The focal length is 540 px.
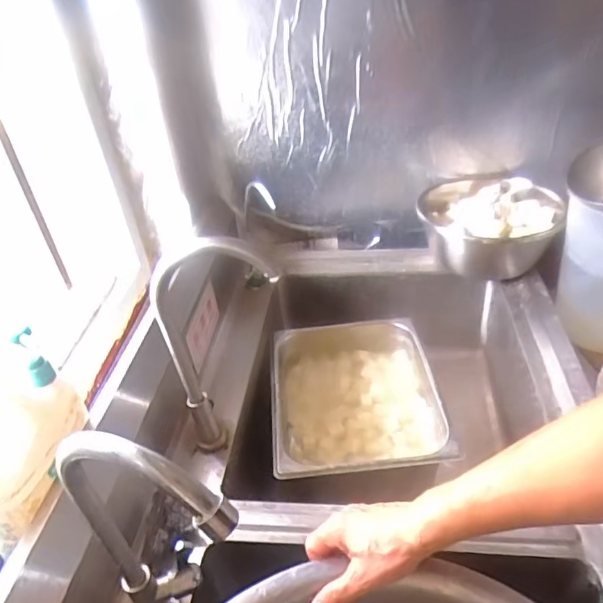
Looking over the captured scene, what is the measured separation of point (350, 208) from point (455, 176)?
23.7 centimetres

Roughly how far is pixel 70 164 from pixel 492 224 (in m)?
0.767

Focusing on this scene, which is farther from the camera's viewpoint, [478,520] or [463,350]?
[463,350]

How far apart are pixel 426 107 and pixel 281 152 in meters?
0.291

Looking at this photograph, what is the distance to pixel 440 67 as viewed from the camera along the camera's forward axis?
1.161m

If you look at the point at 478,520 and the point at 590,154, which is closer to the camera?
the point at 478,520

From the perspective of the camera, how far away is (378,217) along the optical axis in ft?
3.680

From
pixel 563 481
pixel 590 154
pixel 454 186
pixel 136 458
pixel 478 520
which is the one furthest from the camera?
pixel 454 186

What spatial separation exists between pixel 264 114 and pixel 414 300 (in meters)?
0.458

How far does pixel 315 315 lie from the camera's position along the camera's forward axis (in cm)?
108.5

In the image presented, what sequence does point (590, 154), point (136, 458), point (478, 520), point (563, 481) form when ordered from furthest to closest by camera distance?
point (590, 154) → point (478, 520) → point (563, 481) → point (136, 458)

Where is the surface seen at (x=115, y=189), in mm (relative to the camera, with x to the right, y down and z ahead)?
(-340, -205, 982)

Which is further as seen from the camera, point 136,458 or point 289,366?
point 289,366

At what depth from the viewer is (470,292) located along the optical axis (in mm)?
1033

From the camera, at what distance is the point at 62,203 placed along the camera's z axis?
1014mm

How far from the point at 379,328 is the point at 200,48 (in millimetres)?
581

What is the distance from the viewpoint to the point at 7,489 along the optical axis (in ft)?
1.532

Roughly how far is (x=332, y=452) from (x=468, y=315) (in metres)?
0.429

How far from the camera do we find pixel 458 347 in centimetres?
109.2

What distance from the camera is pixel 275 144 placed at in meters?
1.049

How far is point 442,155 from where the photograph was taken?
1141 mm

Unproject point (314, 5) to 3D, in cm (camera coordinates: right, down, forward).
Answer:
(2.2, -50.5, 92.3)

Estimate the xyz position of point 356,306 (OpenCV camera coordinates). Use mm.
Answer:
(110, 9, 1080)
